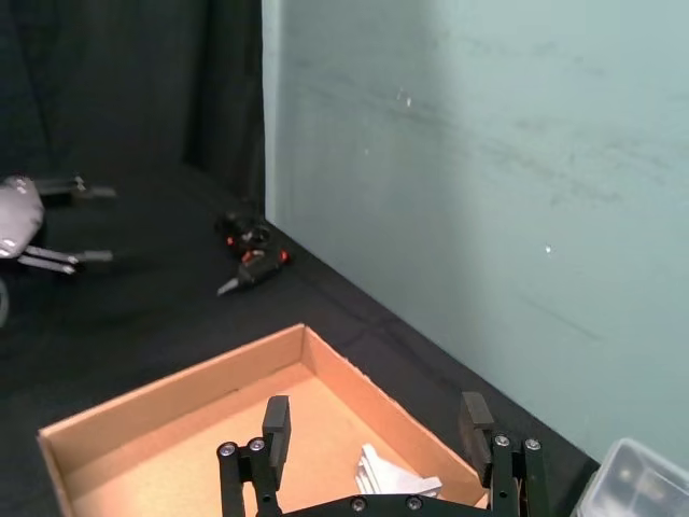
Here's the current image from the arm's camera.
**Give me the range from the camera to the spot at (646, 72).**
47.6 cm

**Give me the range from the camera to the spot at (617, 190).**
52.3 cm

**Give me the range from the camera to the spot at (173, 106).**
82.9 cm

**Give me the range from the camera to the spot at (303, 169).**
105.0 cm

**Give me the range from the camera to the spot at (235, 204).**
68.4 cm

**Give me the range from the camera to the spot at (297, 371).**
38.2 cm

